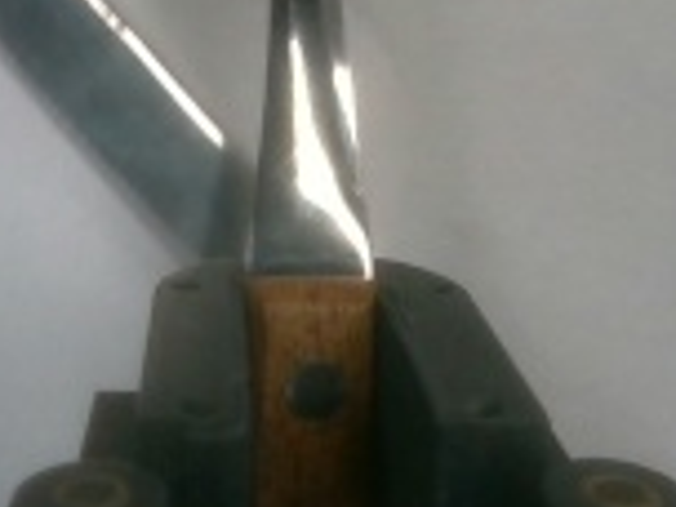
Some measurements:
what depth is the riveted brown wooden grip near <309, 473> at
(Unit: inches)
Approximately 3.5 inches.
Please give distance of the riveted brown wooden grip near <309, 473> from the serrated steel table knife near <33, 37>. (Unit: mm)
Approximately 76 millimetres.
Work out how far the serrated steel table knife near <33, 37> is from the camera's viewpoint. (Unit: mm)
Approximately 131 millimetres.
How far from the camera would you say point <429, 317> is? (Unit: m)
Approximately 0.090 metres.
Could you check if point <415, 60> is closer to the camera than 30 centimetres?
Yes.
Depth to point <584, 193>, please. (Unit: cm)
Approximately 14.4 centimetres.
